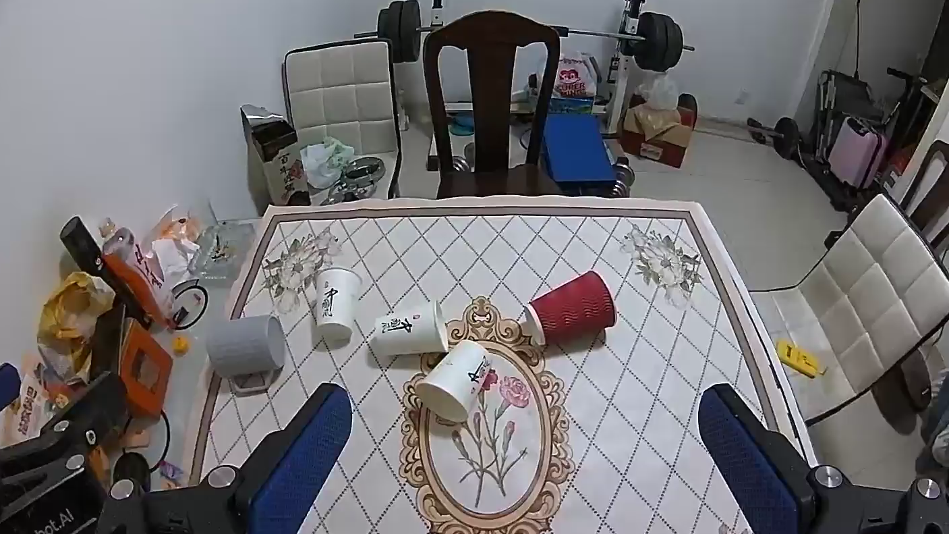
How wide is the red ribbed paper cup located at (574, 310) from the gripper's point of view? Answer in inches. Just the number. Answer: 2.8
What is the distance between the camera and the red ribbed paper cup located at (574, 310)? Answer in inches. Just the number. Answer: 21.5
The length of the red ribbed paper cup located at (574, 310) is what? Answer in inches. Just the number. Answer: 4.7
